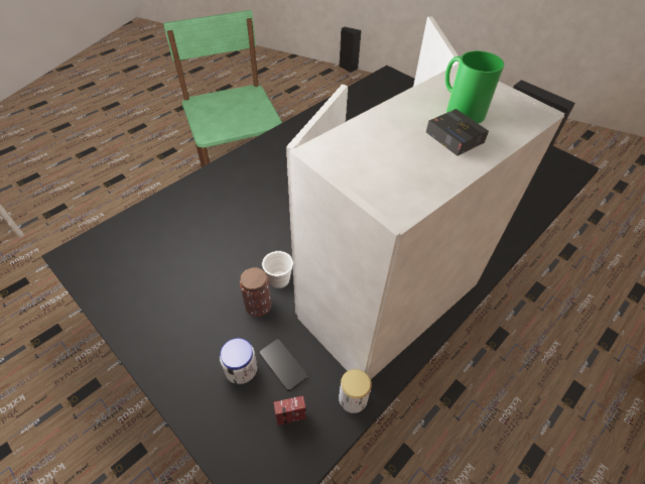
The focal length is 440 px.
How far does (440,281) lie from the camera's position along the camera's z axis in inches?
41.08

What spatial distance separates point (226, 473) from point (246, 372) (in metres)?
0.231

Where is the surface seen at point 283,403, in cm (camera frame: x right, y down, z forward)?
(-9.3, 38.8, 104.6)

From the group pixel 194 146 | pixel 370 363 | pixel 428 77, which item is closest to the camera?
pixel 370 363

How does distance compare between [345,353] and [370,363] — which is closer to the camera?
[370,363]

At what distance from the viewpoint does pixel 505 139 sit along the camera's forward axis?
2.770 ft

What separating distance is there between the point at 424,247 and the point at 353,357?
42.4cm

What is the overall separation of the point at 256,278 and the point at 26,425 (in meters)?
1.239

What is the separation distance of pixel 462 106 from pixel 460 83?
4.5cm

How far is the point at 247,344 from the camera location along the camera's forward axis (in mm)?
1123

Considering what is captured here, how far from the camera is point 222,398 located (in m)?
1.133

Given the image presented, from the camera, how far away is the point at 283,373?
1.171 m

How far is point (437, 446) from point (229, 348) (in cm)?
101.1

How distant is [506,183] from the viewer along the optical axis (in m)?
0.909

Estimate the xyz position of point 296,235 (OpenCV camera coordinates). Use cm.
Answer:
(-5.8, -1.5, 98.2)

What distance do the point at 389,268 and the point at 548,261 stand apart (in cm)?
182.1

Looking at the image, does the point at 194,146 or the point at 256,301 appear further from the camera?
the point at 194,146

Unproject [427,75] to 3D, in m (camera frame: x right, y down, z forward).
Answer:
(0.295, -0.467, 1.219)

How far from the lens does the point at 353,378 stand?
1061mm

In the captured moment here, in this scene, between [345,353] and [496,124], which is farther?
[345,353]

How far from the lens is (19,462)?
160.1 cm

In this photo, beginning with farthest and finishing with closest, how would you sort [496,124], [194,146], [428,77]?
[194,146]
[428,77]
[496,124]

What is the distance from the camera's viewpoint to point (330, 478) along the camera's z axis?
158.8cm
